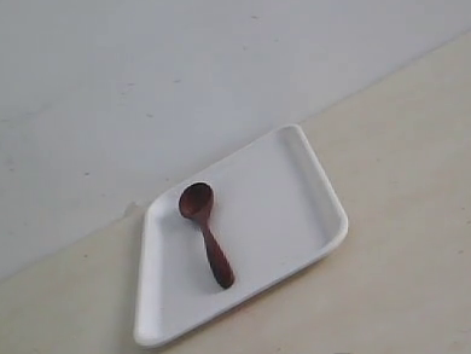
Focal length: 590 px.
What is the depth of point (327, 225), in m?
0.491
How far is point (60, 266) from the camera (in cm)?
67.7
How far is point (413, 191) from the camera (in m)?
0.475
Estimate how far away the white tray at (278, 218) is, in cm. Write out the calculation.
Physical size ≈ 19.5 cm
Edges: (139, 282), (326, 178)
Size in the image = √((326 - 139)² + (282 - 178)²) = 214 px
Distance = focal length · physical size / size in the image = 590 · 19.5 / 214 = 53.8 cm
